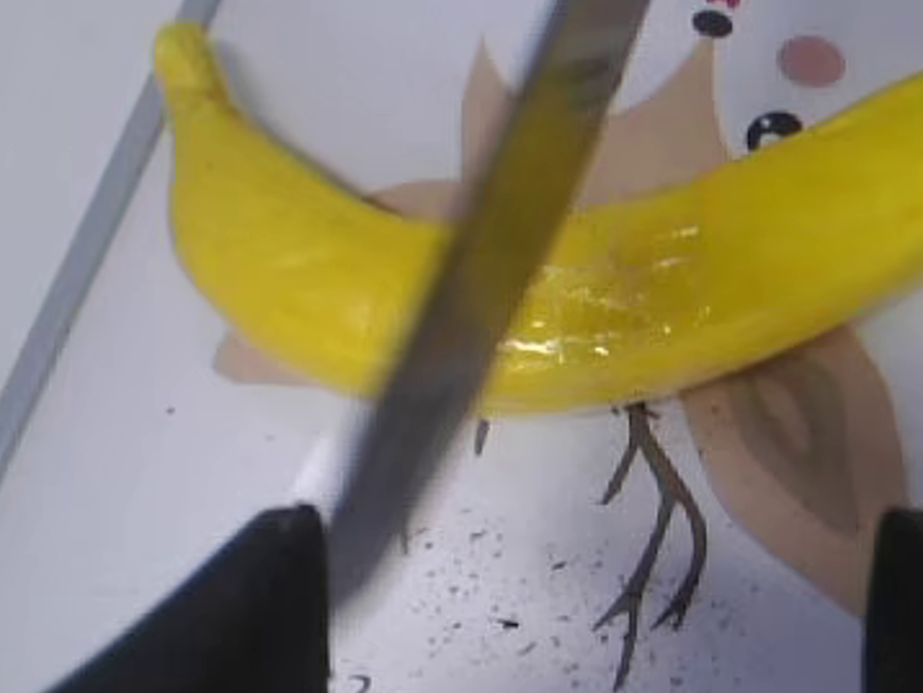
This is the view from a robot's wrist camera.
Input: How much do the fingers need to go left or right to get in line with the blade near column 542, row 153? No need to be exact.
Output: 1 centimetre to the left
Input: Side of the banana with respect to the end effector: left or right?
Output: right
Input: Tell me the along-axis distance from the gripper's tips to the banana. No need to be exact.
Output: about 10 centimetres
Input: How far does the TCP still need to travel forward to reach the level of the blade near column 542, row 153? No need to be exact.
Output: about 14 centimetres
